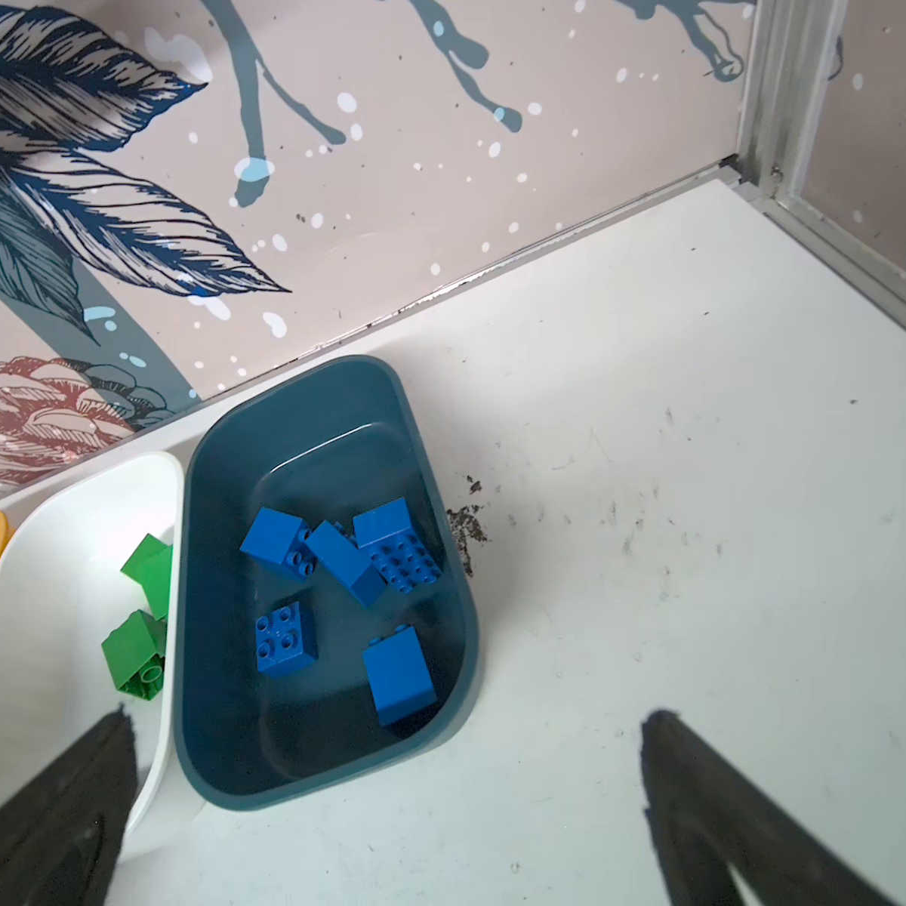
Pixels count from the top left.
Laterally, the teal container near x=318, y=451 lies away from the gripper tips by 5.2 cm left.
The blue brick near x=403, y=693 has a depth from the camera of 25.7 cm.
The approach-axis offset between the TCP and the teal container is 29.9 cm.
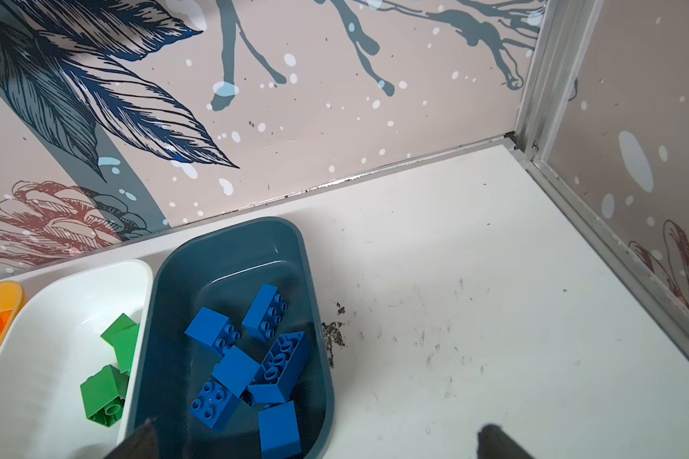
Laterally, the green lego near x=104, y=389 lies away from the gripper tips by 20.5 cm left.
The dark teal-blue rounded plastic tub near x=215, y=272 has a depth from the camera of 39.5 cm.
The approach-axis offset between the TCP and the blue brick near x=279, y=431 is 10.9 cm.
